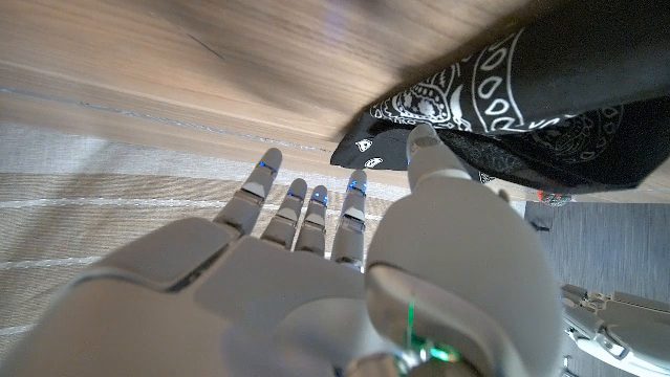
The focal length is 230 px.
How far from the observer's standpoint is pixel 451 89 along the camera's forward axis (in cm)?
11.8

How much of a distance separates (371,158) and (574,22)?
0.198 m

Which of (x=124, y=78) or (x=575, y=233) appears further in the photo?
(x=575, y=233)

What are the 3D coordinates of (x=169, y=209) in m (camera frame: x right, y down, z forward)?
(-0.361, 0.044, 0.517)

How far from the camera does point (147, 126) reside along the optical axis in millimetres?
342

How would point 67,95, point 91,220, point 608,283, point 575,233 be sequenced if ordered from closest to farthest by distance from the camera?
1. point 67,95
2. point 91,220
3. point 608,283
4. point 575,233

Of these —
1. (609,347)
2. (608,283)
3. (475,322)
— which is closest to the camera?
(475,322)

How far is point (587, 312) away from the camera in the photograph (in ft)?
0.775

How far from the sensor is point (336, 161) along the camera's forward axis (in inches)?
11.38

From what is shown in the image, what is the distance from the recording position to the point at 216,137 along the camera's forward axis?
35.6 cm

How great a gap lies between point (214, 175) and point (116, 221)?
0.200 m

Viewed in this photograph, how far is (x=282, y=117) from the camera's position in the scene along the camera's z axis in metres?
0.241

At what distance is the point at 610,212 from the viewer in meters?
1.366

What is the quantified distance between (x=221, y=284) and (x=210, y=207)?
549mm

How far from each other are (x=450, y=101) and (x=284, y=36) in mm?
90

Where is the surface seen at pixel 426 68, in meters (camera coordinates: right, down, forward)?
(0.052, -0.063, 0.134)

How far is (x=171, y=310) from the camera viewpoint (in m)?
0.051

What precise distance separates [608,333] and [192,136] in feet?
1.817

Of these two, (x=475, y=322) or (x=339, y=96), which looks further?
(x=339, y=96)

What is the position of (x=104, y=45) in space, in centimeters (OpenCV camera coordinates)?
(-14.4, -8.2, 15.2)

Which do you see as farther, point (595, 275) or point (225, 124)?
point (595, 275)

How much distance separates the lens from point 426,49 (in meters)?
0.119

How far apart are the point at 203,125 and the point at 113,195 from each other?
35.3 cm
